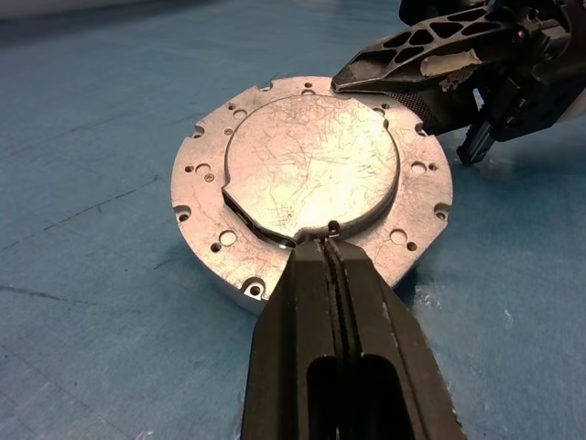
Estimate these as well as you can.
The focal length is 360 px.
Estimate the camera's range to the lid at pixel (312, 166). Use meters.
0.120 m

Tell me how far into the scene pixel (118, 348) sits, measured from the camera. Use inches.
4.5 in

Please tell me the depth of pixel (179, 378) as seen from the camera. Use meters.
0.108 m

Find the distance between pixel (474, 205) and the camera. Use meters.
0.173 m

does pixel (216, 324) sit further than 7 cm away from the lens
yes

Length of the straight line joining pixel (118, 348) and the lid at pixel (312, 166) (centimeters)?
8.7 cm

